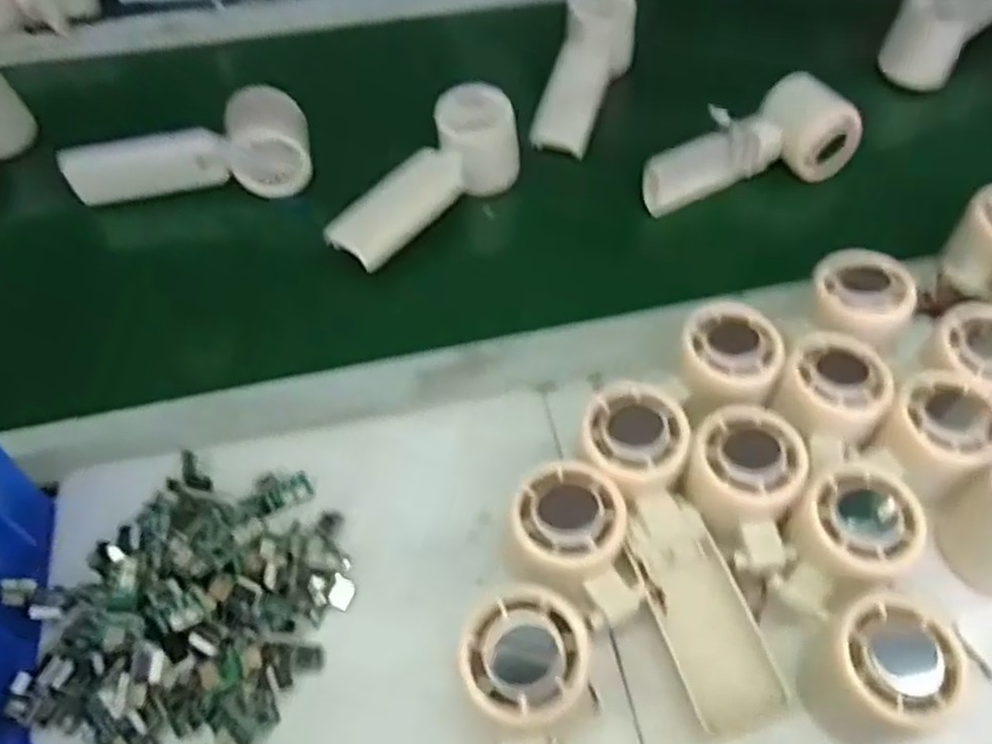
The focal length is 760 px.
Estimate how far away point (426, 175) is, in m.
0.511
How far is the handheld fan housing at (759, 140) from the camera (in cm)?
55.9
